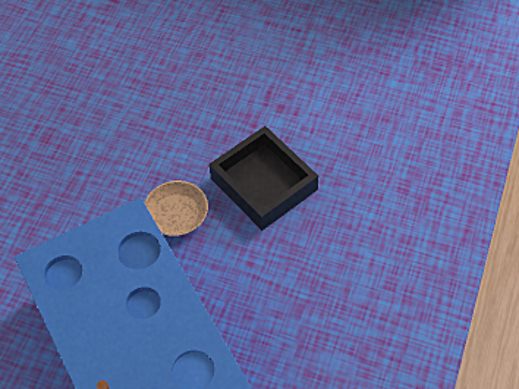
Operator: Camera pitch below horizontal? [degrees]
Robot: 57
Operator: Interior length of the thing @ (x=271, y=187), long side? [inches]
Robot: 2.6
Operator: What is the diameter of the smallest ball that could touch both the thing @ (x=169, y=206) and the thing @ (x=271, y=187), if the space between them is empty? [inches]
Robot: 0.8
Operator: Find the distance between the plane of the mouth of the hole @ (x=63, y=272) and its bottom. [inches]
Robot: 0.3
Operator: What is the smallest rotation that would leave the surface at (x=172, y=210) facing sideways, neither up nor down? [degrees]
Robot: 90
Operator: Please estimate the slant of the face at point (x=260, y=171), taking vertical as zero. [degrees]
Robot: 90
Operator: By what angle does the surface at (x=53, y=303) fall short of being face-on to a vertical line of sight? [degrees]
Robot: 0
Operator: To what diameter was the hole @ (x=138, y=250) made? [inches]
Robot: 1.4
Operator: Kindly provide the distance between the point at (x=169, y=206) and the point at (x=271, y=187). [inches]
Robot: 3.9
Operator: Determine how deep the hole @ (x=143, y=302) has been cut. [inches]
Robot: 0.3
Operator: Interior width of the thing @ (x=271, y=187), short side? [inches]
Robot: 2.3
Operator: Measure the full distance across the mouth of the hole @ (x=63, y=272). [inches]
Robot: 1.3
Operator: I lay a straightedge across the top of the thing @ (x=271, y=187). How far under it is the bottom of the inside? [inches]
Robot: 0.7
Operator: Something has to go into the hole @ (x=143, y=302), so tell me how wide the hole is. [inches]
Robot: 1.1
